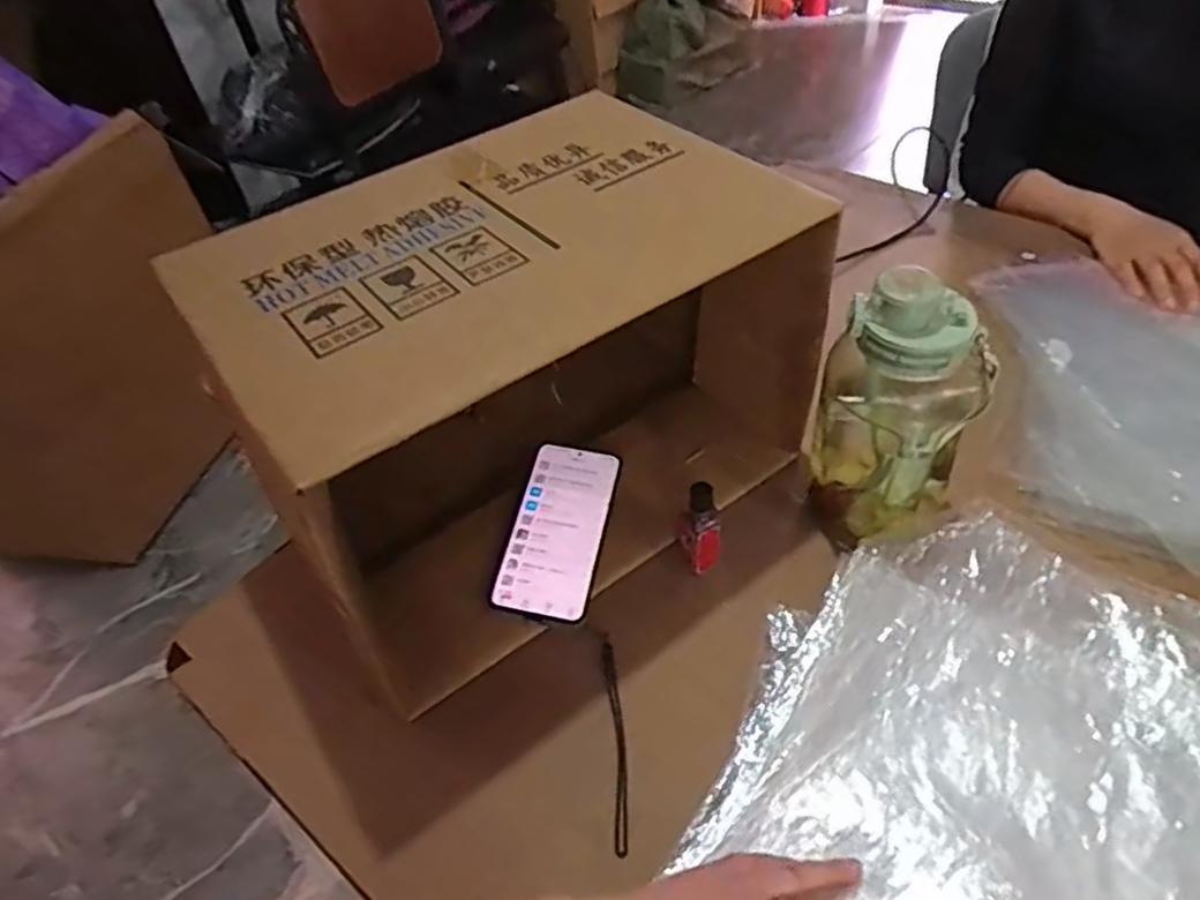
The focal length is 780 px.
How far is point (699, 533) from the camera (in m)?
0.57
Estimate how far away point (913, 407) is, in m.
0.51
